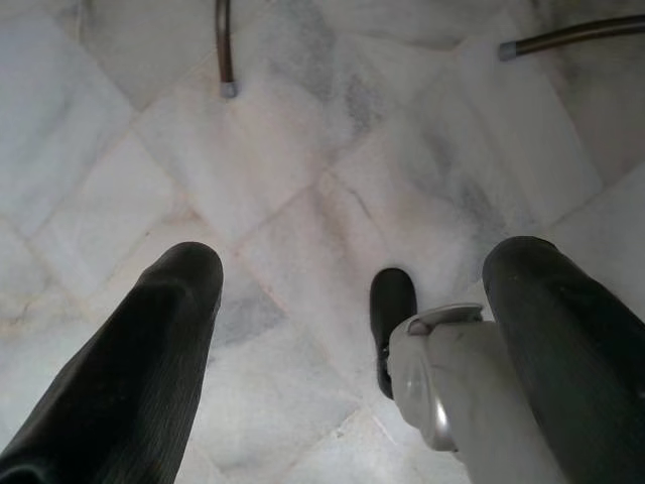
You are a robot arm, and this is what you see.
> Tell me how far into the scene the spot at x=207, y=218 sits, measured from the camera. In m, please. No need to be exact. Answer in JSON.
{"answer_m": 0.62}
> Tell me how far into the scene the spot at x=415, y=121 sits, measured from the camera. In m, please. No need to be exact. Answer in JSON.
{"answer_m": 0.60}
> Tell me how far into the scene the spot at x=137, y=61 sits, measured from the camera. In m, please. No need to be exact. Answer in JSON.
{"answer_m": 0.64}
> Tell me how far into the scene the spot at x=97, y=300 sits, measured from the camera. In m, please. No need to be exact. Answer in JSON.
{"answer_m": 0.63}
